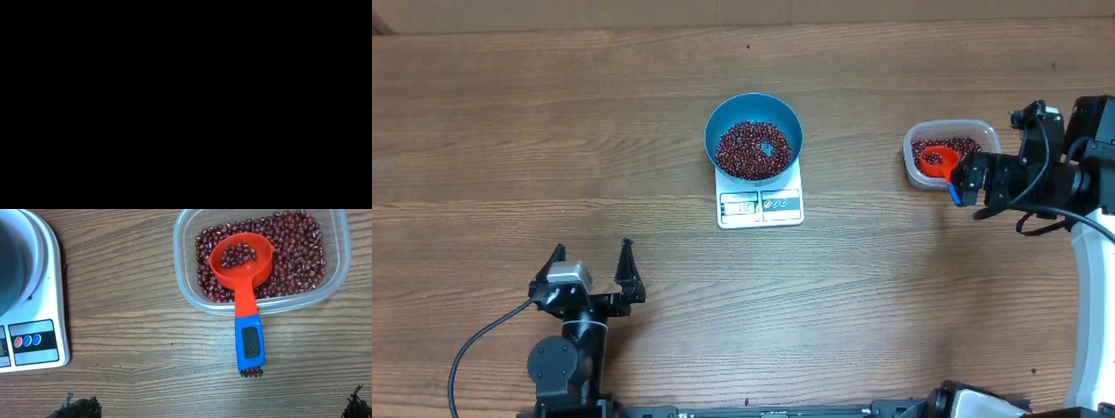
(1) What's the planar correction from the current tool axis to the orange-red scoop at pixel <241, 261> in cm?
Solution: 1.8 centimetres to the right; 1.7 centimetres up.
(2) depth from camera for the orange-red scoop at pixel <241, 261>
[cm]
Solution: 27.6 centimetres.
